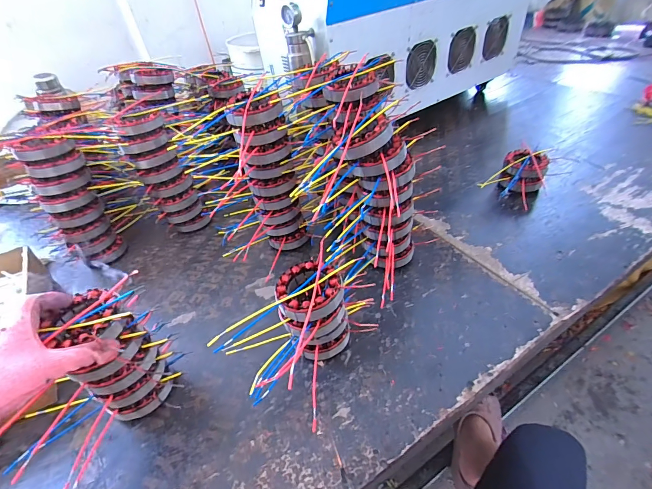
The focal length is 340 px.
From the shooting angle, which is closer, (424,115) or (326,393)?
(326,393)

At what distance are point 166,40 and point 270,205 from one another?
111.2 centimetres

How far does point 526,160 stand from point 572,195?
0.132 m

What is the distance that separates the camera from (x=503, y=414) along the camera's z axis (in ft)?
2.488

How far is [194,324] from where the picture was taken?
0.563 metres

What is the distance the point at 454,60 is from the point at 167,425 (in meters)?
1.101

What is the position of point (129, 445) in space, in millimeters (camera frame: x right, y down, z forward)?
(-246, 253, 429)

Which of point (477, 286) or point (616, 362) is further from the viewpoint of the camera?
point (616, 362)

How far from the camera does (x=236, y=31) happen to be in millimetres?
1395

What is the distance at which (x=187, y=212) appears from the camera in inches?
28.62

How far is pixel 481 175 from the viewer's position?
2.667 feet

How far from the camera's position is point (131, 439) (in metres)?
0.434

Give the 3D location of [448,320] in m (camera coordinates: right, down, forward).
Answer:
(0.187, 0.115, 0.519)

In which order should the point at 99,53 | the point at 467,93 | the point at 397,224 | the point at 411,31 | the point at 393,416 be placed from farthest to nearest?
the point at 99,53 > the point at 467,93 > the point at 411,31 > the point at 397,224 > the point at 393,416

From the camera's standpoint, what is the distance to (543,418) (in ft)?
2.922

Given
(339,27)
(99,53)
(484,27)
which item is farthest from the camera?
(99,53)

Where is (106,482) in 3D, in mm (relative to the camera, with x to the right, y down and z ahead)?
(-257, 278, 399)

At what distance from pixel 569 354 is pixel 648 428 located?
0.945ft

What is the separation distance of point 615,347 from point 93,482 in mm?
1226

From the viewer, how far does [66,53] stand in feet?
5.231

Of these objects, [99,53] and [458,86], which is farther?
[99,53]

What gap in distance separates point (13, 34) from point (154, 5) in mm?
739

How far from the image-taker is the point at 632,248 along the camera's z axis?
582mm
